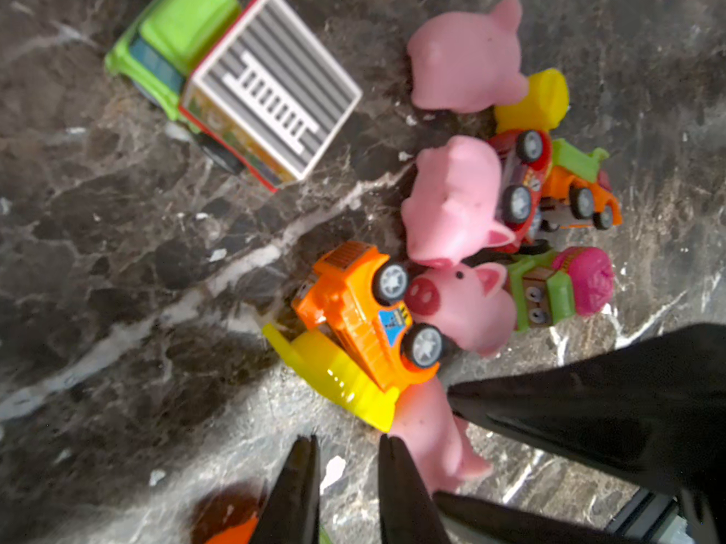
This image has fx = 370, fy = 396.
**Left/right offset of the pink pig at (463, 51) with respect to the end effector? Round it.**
right by 4 centimeters

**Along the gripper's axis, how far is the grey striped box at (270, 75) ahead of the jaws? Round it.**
2 centimeters

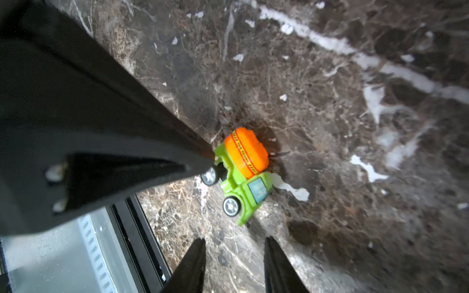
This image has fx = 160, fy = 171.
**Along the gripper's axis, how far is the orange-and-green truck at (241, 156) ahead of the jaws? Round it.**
2 centimeters

